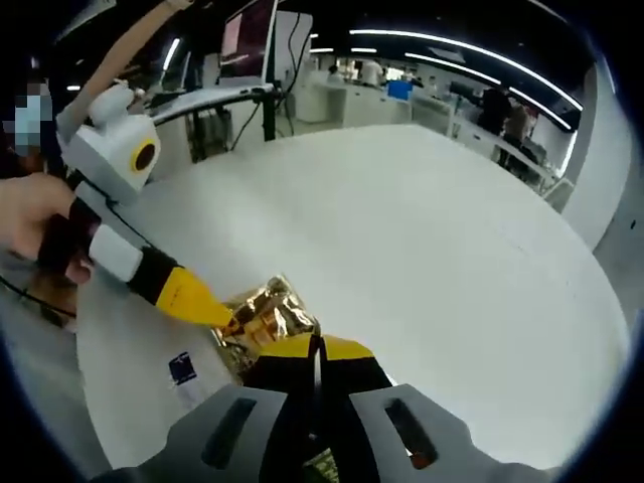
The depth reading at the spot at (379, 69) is 2.92 meters.
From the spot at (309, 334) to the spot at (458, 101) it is 5.06 meters.
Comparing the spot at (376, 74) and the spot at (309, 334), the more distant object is the spot at (376, 74).
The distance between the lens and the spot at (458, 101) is 2.98 meters.
